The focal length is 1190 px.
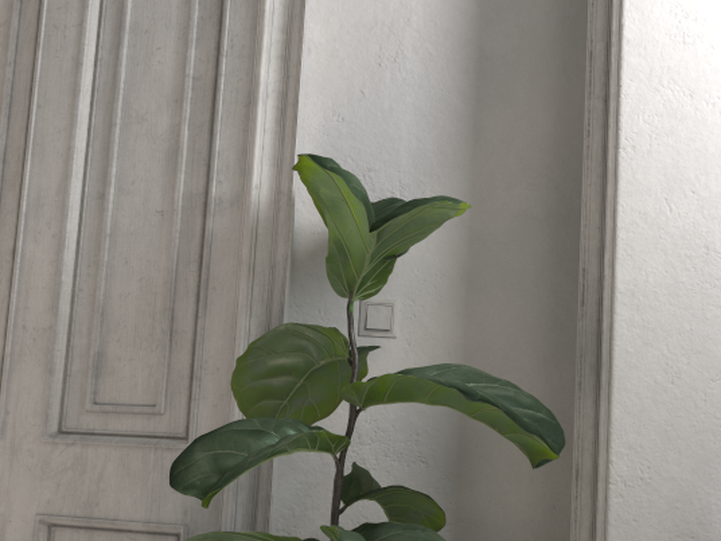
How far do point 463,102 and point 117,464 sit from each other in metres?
1.07

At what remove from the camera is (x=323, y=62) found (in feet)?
8.50

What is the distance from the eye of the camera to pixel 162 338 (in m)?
2.61

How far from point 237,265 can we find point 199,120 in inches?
13.9

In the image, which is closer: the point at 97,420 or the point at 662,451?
the point at 662,451

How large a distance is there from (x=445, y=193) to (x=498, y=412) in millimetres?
677

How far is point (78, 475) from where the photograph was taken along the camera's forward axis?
2622 mm

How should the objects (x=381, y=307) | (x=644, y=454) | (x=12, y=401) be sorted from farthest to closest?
(x=12, y=401) > (x=381, y=307) > (x=644, y=454)

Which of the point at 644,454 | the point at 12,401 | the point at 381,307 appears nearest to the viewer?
the point at 644,454

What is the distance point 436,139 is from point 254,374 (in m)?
0.64

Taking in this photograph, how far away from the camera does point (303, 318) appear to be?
2.51m

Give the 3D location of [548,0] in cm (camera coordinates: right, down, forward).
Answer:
(41, -59, 260)

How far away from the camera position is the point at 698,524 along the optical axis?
2.07 meters

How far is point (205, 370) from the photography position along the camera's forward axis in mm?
2535

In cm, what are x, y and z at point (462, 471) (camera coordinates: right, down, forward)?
(21, 42, 245)

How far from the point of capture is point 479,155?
2.55 metres

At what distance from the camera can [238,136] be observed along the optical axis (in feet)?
8.51

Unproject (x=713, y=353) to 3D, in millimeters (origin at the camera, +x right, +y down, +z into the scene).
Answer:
(640, 150, 2115)

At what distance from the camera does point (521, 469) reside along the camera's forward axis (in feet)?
8.05

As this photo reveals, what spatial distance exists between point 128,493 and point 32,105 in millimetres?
925

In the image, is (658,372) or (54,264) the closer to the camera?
(658,372)

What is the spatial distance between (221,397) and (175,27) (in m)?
0.85

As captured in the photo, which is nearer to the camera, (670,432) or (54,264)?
(670,432)
